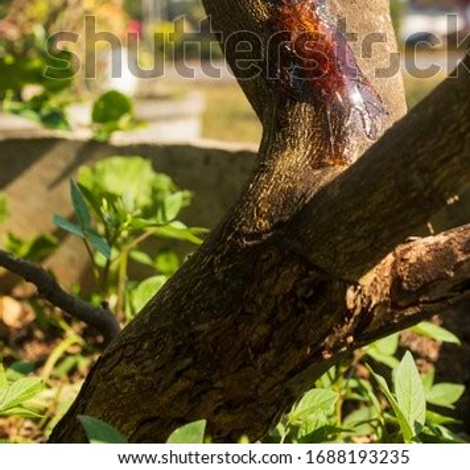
What's the actual width across the green leaf located at 409,392?
2.1 cm.
What's the actual width across the small plant located at 127,226?
14.2 cm.
How big is the green leaf located at 409,392 along its longest side?
5.8 cm.
Of the amber resin and the small plant located at 127,226, which has the smaller depth?
The amber resin.
